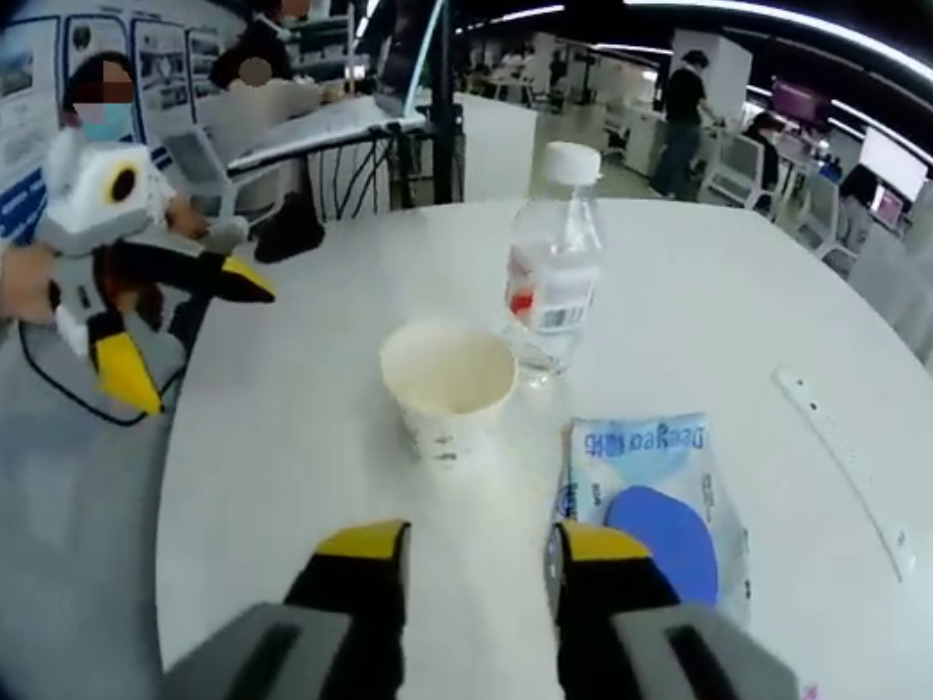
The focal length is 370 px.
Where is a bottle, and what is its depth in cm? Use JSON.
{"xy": [558, 244], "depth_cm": 20.1}
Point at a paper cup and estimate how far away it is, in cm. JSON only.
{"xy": [447, 373], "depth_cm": 22.3}
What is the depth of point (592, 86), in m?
3.932
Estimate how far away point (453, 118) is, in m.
0.542
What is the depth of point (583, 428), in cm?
24.2
